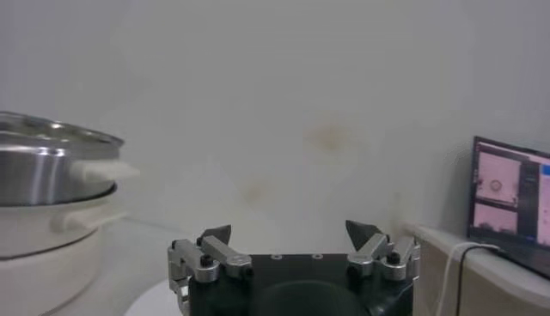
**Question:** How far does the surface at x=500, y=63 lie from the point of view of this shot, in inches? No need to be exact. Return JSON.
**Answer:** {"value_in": 28}

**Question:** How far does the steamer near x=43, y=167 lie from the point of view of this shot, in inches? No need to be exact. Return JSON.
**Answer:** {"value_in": 12}

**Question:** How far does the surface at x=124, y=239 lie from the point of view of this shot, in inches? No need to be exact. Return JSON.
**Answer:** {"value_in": 24}

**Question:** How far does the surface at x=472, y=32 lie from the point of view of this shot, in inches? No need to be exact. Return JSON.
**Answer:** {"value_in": 28}

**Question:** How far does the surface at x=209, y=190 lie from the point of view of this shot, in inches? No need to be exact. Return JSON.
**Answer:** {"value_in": 28}

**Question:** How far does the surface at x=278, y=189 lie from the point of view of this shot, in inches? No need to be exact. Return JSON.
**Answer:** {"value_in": 28}

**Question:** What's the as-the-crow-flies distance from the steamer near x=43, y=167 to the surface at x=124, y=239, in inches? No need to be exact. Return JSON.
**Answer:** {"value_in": 14}

